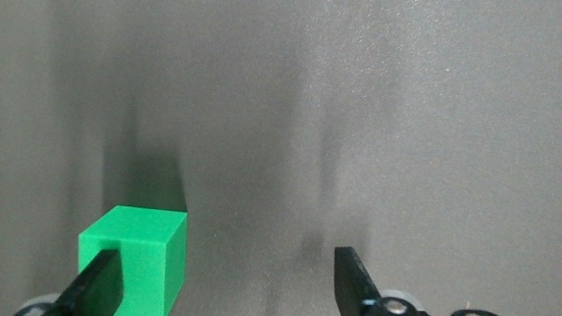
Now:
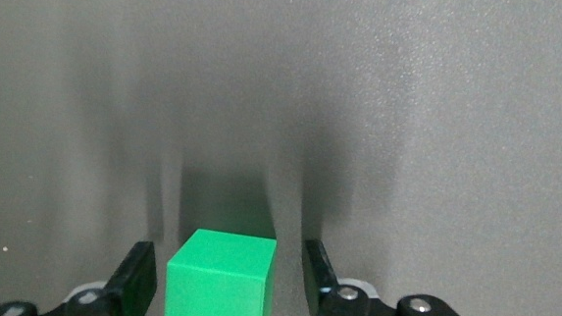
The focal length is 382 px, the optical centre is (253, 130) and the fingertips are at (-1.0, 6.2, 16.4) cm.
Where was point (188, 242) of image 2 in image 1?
[104, 216]
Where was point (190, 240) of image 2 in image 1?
[106, 215]
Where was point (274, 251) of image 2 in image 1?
[183, 221]
